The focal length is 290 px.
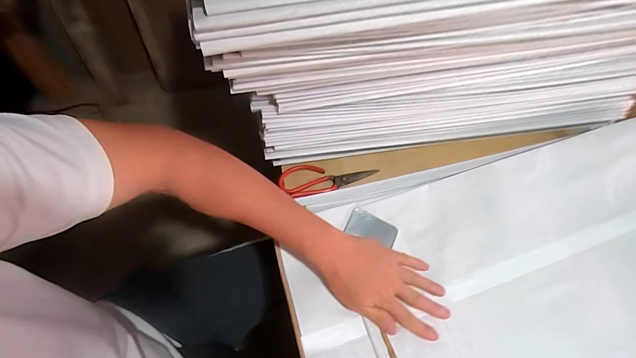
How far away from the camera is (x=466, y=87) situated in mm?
492

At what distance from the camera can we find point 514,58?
46.9 centimetres

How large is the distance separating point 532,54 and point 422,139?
0.207m

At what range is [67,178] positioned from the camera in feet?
0.761

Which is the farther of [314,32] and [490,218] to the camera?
[490,218]

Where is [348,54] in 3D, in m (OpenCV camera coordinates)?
(0.039, -0.158, 0.374)

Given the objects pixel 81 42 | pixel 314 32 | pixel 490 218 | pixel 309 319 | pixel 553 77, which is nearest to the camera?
pixel 314 32

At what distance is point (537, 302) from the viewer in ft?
1.289

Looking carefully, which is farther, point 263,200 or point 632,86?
point 632,86

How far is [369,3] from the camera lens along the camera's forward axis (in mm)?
309

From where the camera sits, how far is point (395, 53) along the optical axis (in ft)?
1.286

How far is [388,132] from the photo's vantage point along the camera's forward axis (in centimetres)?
50.9

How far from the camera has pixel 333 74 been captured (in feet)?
1.339

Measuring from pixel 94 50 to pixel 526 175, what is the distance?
166.4 centimetres

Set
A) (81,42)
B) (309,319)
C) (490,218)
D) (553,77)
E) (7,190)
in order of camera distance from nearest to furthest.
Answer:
(7,190) < (309,319) < (490,218) < (553,77) < (81,42)

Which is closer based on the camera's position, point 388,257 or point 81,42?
point 388,257

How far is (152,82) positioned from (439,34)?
1.505 metres

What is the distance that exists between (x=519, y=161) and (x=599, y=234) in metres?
0.150

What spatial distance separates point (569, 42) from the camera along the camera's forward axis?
1.500 feet

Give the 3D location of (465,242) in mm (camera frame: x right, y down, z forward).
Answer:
(220, 94, 438)

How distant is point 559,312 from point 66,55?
5.944ft

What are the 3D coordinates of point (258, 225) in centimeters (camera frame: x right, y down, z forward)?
(-7.1, 5.6, 35.0)

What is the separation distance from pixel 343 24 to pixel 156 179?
0.843 feet
